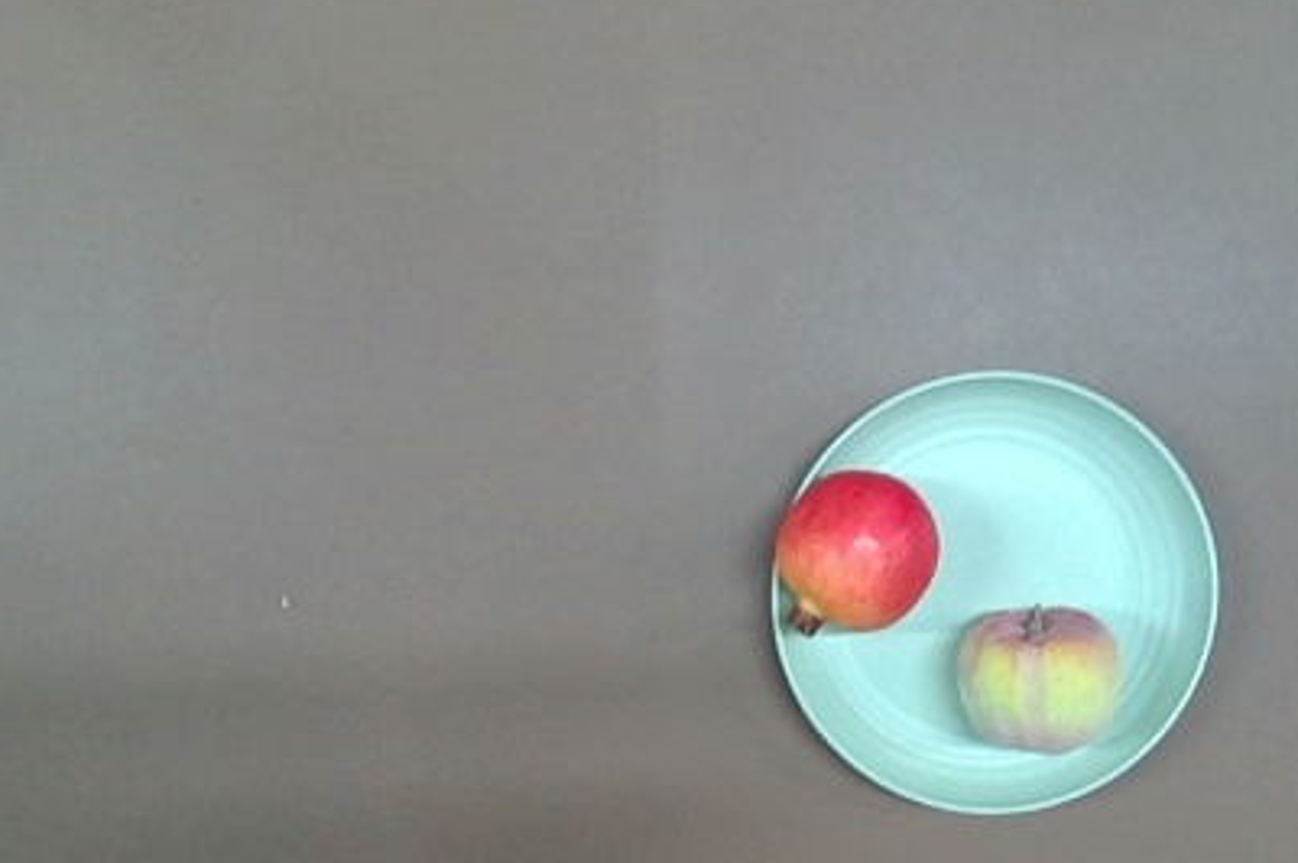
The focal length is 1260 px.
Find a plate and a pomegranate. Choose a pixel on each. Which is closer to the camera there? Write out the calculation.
Plate: at (1062, 504), depth ≈ 64.9 cm
Pomegranate: at (861, 530), depth ≈ 58.6 cm
Comparison: 58.6 < 64.9
Answer: pomegranate
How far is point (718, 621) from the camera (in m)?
0.667
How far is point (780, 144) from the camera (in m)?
0.640
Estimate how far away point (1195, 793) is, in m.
0.665
